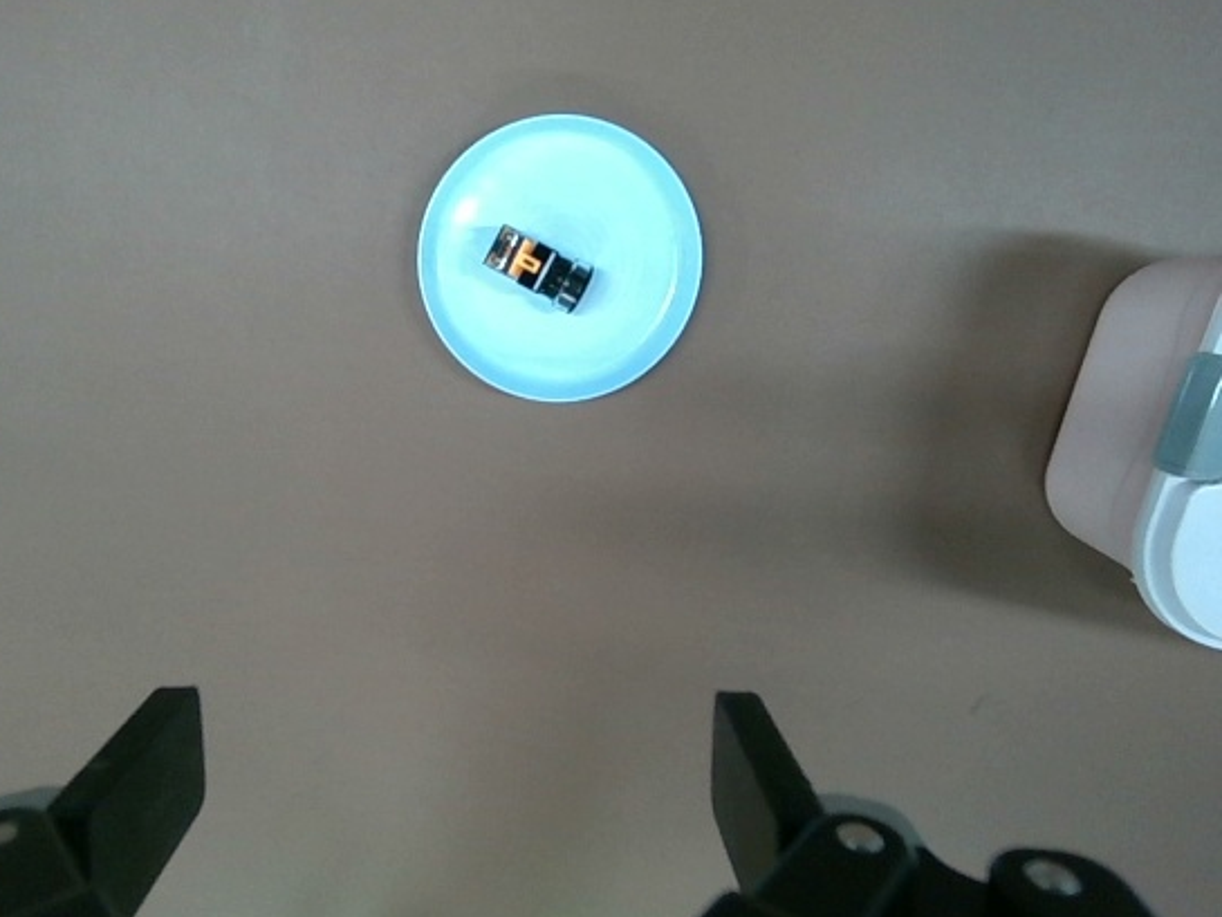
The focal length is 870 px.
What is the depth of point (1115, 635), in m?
0.625
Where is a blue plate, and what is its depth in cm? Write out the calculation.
Pixel: (577, 182)
Edge pixels: (559, 115), (559, 400)
Size in the image = 400 - 115 = 285 px
Real size ≈ 18.5 cm
Depth = focal length × real size / size in the image = 870 × 18.5 / 285 = 56.5 cm
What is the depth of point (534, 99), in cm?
57.0
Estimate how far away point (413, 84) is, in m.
0.569
